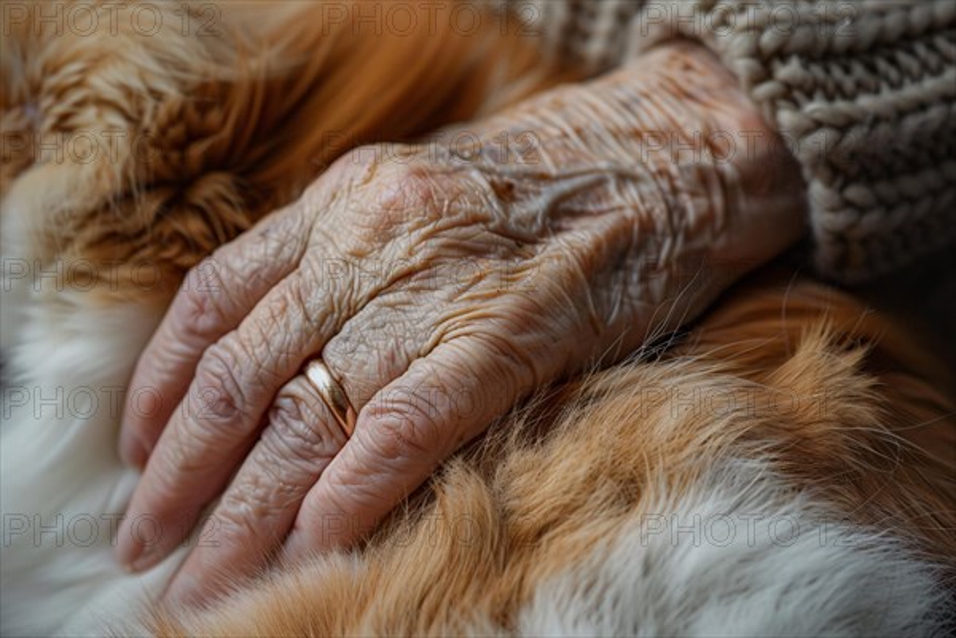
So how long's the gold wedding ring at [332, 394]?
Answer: 1.9 cm
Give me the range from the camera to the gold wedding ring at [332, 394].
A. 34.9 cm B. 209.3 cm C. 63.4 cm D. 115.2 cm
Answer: A
